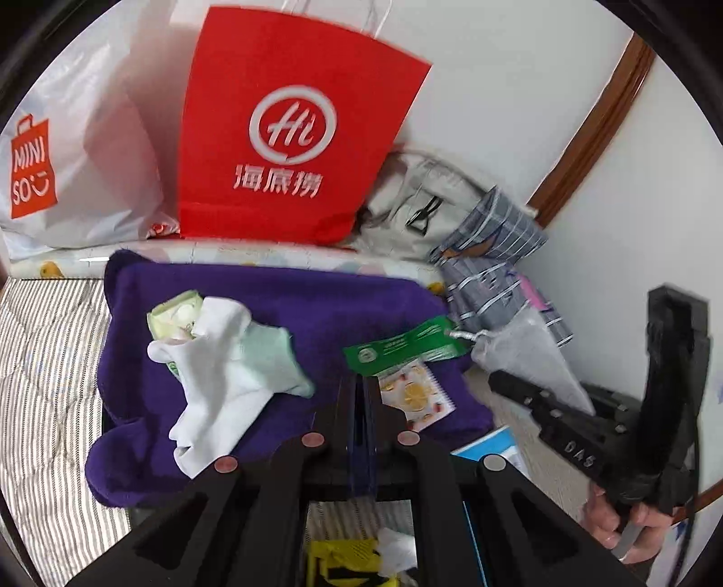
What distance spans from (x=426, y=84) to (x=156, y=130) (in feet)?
1.213

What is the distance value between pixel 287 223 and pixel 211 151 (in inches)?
5.06

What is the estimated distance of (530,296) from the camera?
43.5 cm

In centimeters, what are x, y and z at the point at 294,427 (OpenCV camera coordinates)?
(-5.1, 9.3, 21.0)

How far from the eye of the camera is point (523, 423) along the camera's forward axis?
0.324 meters

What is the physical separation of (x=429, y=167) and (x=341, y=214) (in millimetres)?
132

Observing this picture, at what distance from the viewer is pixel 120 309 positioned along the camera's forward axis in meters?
0.171

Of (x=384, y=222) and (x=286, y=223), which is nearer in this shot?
(x=286, y=223)

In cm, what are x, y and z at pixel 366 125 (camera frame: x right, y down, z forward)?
(1.0, -19.4, 23.9)

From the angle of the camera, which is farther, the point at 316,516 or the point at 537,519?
the point at 316,516

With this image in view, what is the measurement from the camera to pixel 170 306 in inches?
7.86

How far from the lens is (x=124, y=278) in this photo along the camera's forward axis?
0.184m

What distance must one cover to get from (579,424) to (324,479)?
5.64 inches

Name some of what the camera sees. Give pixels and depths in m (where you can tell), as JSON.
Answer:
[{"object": "green sachet", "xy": [402, 350], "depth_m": 0.281}, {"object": "purple towel", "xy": [316, 307], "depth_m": 0.292}, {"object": "red paper bag", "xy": [289, 136], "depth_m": 0.226}, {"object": "green packet", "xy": [174, 314], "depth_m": 0.198}, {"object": "white Miniso bag", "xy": [68, 158]}]

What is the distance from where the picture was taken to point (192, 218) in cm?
26.9

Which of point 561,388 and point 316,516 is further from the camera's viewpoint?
point 316,516

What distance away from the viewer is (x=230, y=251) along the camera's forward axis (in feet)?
0.831

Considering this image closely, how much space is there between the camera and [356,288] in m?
0.310
